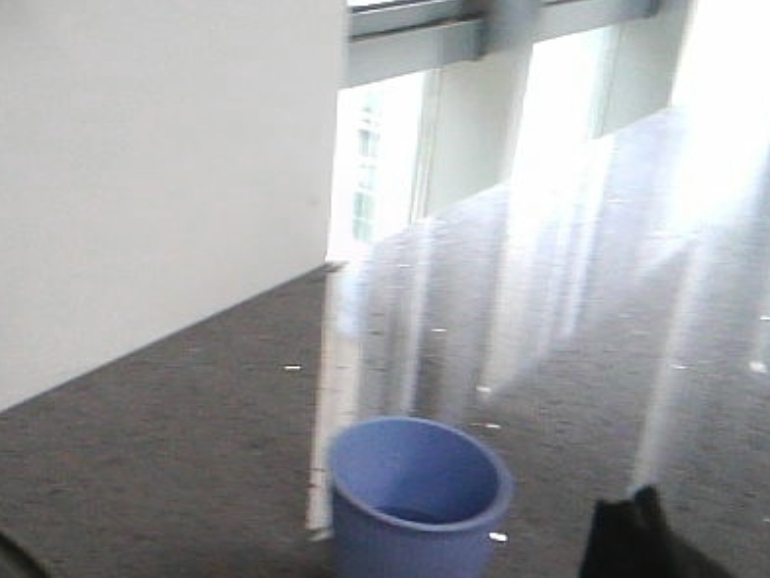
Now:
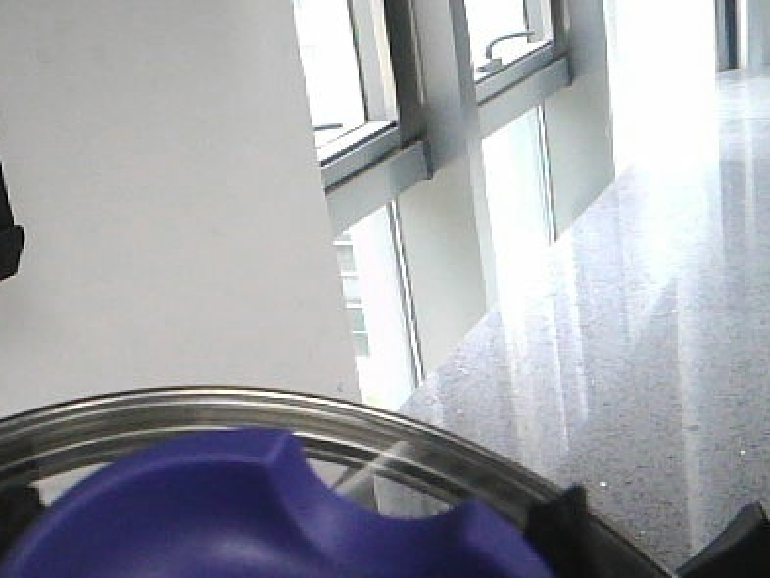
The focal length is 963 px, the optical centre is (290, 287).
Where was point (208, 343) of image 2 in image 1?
[188, 109]
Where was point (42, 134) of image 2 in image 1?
out of view
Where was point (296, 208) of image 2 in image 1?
[317, 8]
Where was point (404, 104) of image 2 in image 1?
out of view
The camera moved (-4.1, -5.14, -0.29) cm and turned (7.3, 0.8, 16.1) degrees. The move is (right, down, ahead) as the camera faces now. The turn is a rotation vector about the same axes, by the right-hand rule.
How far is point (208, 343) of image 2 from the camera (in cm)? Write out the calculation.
In image 1: (188, 109)
Lens distortion: small
Without the rotation = (188, 109) rotated by (-7.3, -0.8, -16.1) degrees = (148, 268)
Parallax in y = 268 - 343 = -75 px
Pixels from centre = 268 - 287 = -19 px
Depth = (focal length * move down - pixels from centre * move ahead) / parallax = (963 * (-5.14) - (-19) * (-0.29)) / (-75) = (-4949.82 - 5.51) / (-75) = -4955.33 / (-75) = 66.1 cm
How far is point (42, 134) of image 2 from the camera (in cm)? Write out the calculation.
In image 1: out of view, so can't triangulate
Estimated depth ~ 53.5 cm
